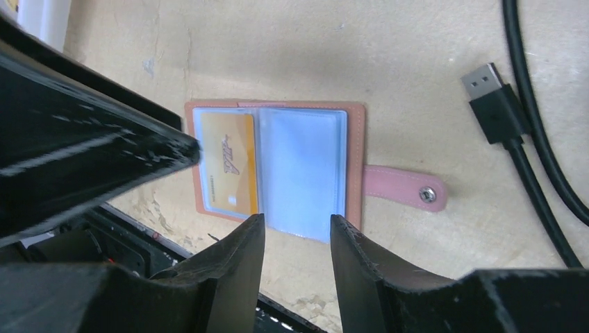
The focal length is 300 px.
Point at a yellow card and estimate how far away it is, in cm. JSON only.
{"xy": [228, 127], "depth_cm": 24.5}
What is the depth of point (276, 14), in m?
0.209
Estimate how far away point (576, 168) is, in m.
0.154
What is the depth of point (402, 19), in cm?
17.4
